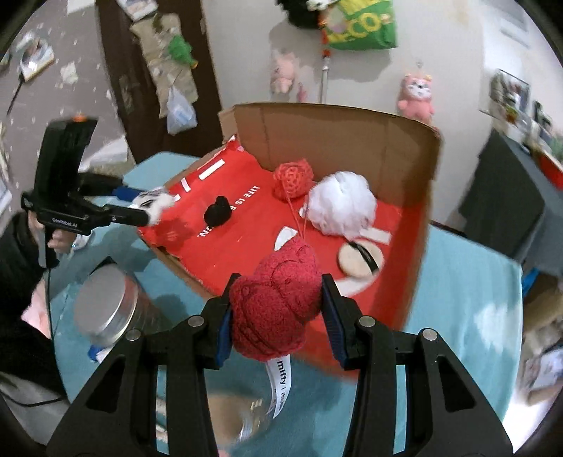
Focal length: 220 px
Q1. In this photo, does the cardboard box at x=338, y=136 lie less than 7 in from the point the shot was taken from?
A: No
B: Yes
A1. A

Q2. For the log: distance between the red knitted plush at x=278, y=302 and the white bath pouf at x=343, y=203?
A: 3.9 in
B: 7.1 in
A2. B

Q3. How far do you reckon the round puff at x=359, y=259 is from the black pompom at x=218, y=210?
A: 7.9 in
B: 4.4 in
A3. A

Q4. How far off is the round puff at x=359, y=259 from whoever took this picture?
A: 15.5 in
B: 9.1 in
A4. B

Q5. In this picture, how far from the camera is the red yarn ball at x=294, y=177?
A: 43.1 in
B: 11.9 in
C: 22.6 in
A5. B

